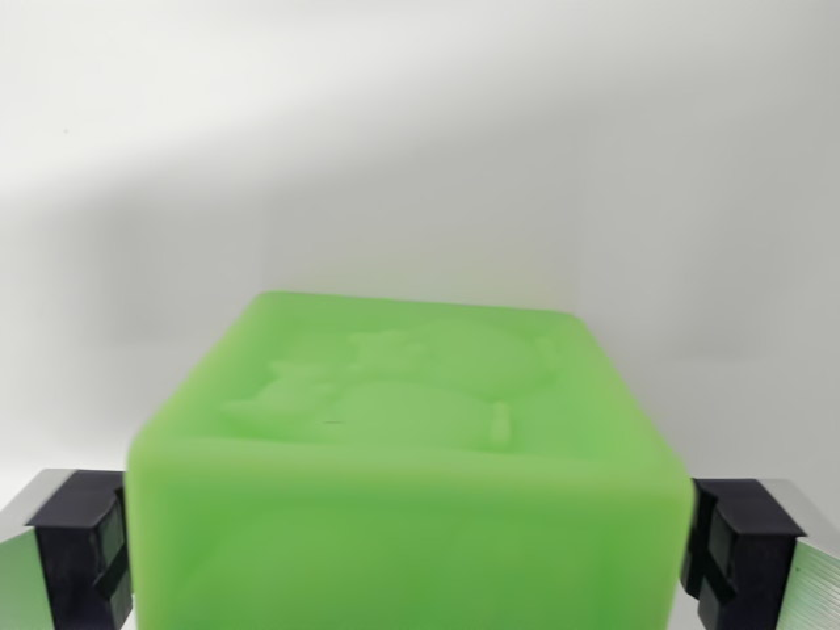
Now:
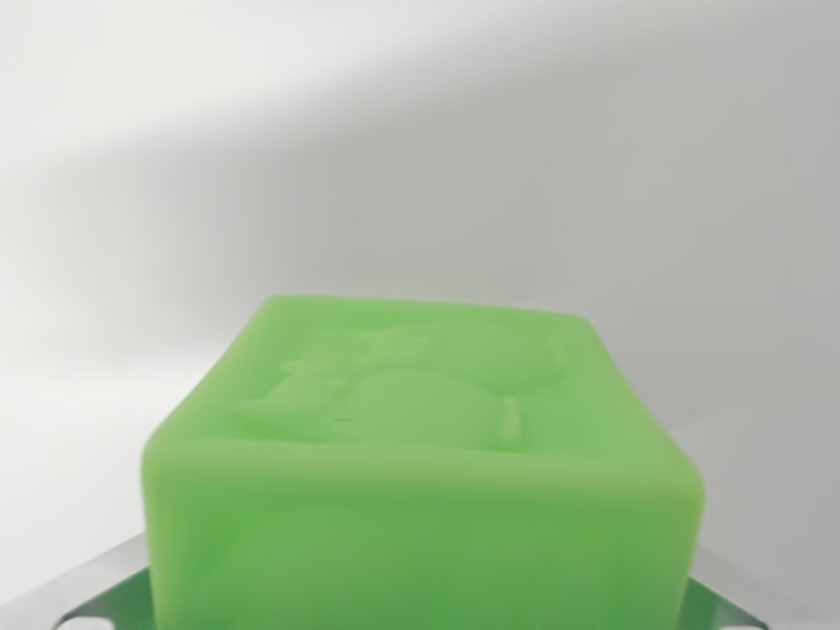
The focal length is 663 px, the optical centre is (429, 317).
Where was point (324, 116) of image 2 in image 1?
[282, 103]
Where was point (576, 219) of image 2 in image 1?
[610, 238]
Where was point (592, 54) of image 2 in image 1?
[635, 22]
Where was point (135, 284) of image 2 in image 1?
[43, 319]
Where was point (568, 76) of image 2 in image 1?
[603, 51]
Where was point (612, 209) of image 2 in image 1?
[656, 225]
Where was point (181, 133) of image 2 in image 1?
[95, 125]
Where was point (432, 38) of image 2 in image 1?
[423, 0]
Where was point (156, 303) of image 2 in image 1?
[70, 344]
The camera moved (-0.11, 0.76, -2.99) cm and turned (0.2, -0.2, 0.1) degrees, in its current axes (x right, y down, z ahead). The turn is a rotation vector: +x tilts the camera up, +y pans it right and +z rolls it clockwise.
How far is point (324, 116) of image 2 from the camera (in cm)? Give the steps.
Match in image 1: (282, 103)
Lens distortion: small
Corrected for the turn = (282, 103) rotated by (-0.2, 0.2, -0.1) degrees = (284, 106)
Parallax in x = 284 - 324 = -40 px
Pixels from centre = 284 - 429 = -145 px
Depth = (focal length · move right - pixels from centre · move ahead) / parallax = (663 · (-0.11) - (-145) · (-2.99)) / (-40) = (-72.93 - 433.55) / (-40) = -506.48 / (-40) = 12.7 cm
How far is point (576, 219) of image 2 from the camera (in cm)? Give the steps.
Match in image 1: (610, 238)
Lens distortion: small
Corrected for the turn = (610, 238) rotated by (-0.2, 0.2, -0.1) degrees = (612, 240)
Parallax in x = 612 - 576 = 36 px
Pixels from centre = 612 - 429 = 183 px
Depth = (focal length · move right - pixels from centre · move ahead) / parallax = (663 · (-0.11) - 183 · (-2.99)) / 36 = (-72.93 - (-547.17)) / 36 = 474.24 / 36 = 13.2 cm
